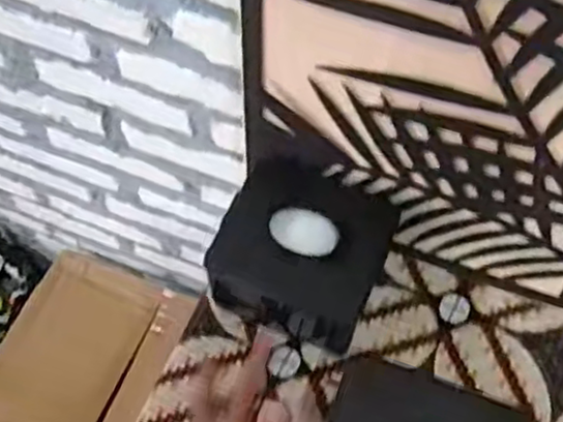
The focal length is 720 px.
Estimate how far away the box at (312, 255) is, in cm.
60.5
